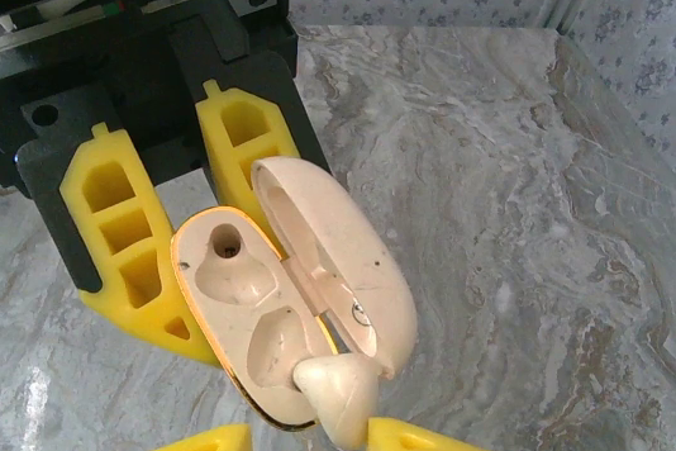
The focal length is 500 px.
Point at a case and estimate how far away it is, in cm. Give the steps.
Location: (260, 304)
Edges: (222, 364), (385, 247)
Size in the image = √((385 − 222)² + (364 − 247)²) = 201 px
True size ≈ 4.3 cm
Depth = focal length × true size / size in the image = 500 × 4.3 / 201 = 10.7 cm
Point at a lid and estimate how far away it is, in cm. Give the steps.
Location: (350, 281)
Edges: (275, 157), (402, 365)
Size in the image = √((402 − 275)² + (365 − 157)²) = 244 px
True size ≈ 5.3 cm
Depth = focal length × true size / size in the image = 500 × 5.3 / 244 = 10.9 cm
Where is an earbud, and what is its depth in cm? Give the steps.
Location: (339, 384)
Edges: (316, 412), (380, 372)
Size in the image = √((380 − 316)² + (412 − 372)²) = 75 px
True size ≈ 1.5 cm
Depth = focal length × true size / size in the image = 500 × 1.5 / 75 = 10.0 cm
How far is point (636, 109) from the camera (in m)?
0.615
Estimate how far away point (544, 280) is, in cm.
45.0
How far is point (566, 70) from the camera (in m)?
0.651
